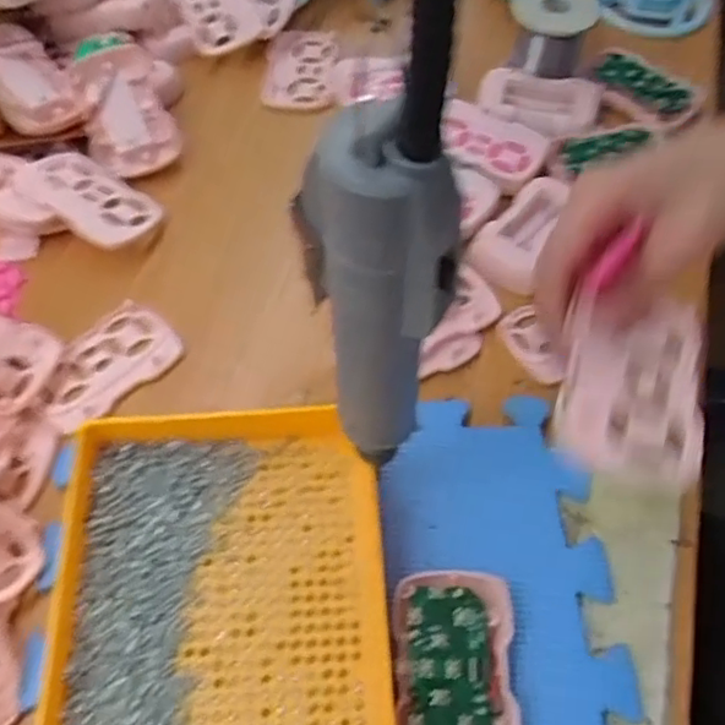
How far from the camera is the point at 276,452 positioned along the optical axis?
0.401 m

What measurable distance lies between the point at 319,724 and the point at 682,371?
0.720 ft

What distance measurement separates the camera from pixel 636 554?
0.388 metres

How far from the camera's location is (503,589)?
357mm

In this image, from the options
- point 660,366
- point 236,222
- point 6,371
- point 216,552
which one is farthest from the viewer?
point 236,222

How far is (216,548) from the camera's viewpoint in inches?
14.69

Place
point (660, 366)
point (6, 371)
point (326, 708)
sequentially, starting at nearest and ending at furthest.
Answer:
1. point (660, 366)
2. point (326, 708)
3. point (6, 371)

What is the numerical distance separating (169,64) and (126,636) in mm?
423

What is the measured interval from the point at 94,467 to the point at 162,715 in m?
0.126

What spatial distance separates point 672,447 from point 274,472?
0.664ft

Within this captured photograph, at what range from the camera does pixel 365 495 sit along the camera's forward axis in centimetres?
38.9

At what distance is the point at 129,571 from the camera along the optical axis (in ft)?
1.182

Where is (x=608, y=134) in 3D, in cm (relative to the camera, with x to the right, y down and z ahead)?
(18.0, -16.7, 54.1)

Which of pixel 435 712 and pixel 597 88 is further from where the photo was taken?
pixel 597 88

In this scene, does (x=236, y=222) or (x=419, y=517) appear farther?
(x=236, y=222)

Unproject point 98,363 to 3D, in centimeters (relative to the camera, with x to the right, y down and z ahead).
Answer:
(-15.7, 0.0, 44.8)

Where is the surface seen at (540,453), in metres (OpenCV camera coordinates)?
(0.100, 0.051, 0.414)

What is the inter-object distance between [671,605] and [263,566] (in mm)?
209

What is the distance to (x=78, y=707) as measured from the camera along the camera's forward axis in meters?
0.326

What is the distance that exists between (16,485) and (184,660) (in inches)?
5.67

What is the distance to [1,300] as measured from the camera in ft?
1.550

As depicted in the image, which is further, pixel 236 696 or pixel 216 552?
pixel 216 552

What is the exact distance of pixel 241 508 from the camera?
383 mm
